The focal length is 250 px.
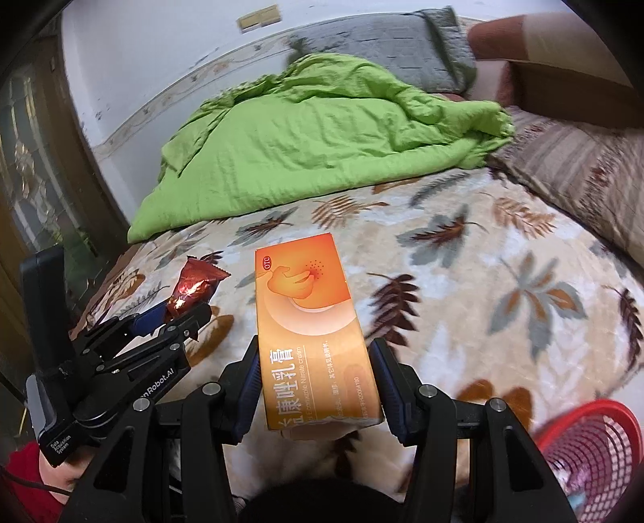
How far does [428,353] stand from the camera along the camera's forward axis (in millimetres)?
207

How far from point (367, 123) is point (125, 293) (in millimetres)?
782

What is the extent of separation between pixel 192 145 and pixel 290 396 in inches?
32.02

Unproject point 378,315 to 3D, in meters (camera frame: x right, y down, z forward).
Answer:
(0.066, 0.041, 0.261)

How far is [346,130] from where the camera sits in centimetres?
59.0

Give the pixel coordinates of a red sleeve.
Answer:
(28, 462)

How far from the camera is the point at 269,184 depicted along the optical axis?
23.40 inches

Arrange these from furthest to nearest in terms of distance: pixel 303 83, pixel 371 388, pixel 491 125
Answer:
pixel 303 83 → pixel 491 125 → pixel 371 388

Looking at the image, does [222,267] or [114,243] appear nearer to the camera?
[222,267]

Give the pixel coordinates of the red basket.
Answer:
(596, 439)

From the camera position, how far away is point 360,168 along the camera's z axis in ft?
1.76

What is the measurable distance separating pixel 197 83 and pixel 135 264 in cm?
78.5

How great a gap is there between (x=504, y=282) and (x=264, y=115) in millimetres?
760

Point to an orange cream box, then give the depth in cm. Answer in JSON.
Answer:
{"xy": [310, 322], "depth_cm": 10.8}

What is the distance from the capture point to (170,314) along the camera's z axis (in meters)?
0.18

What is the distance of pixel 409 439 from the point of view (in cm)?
6.2

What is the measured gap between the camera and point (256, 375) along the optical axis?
0.297 ft

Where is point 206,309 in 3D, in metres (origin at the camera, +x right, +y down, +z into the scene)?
(-0.092, 0.026, 0.190)

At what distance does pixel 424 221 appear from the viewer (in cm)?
37.9

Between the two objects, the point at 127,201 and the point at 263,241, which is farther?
the point at 127,201
